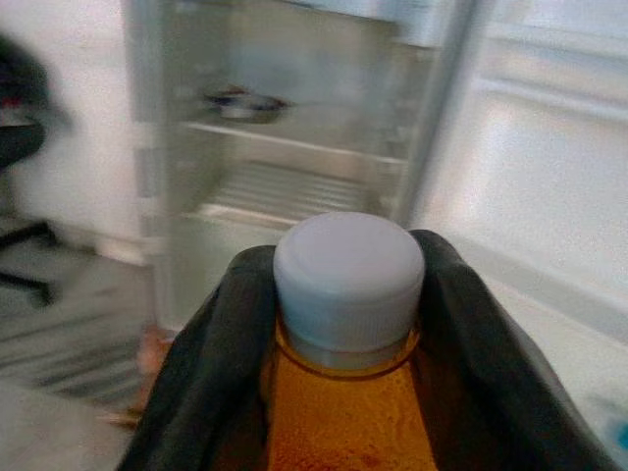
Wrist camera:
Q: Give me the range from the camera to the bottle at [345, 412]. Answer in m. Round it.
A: 0.08 m
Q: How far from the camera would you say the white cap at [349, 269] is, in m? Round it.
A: 0.07 m
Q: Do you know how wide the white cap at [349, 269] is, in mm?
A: 25 mm
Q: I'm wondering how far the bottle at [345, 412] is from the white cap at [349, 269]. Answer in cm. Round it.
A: 3 cm
